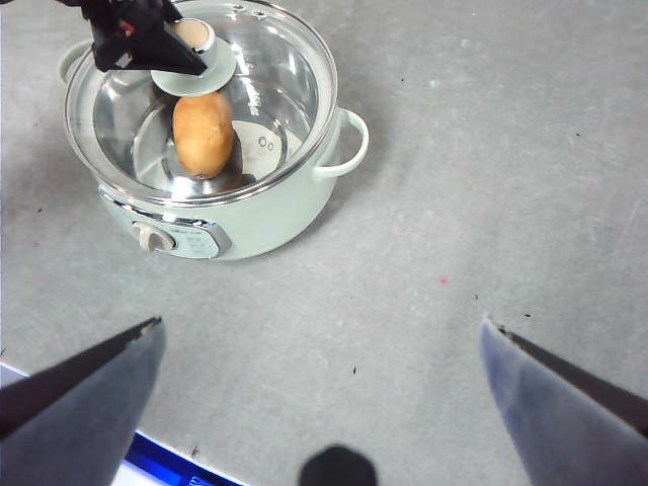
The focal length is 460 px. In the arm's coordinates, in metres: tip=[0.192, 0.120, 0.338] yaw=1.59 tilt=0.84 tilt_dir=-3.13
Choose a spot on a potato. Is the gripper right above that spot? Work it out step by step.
Potato: at (204, 135)
Where the gripper would land: (323, 428)
Offset right in the picture ≈ -0.117 m
Offset up in the picture ≈ 0.246 m
Picture right, in the arm's axes = (cos(yaw), sin(yaw)) = (cos(1.59), sin(1.59)) = (-0.019, 1.000)
Picture up, in the arm's axes = (-sin(yaw), cos(yaw)) = (-1.000, -0.019)
Move = offset right × picture right + offset up × picture up = -0.117 × (-0.019, 1.000) + 0.246 × (-1.000, -0.019) = (-0.244, -0.122) m
Target = tip + move = (0.192, 0.120) + (-0.244, -0.122) = (-0.052, -0.002) m
Length of the move = √((-0.244)² + (-0.122)²) = 0.273 m
Lined up (within 0.02 m)? 0.273 ≥ 0.02, so no
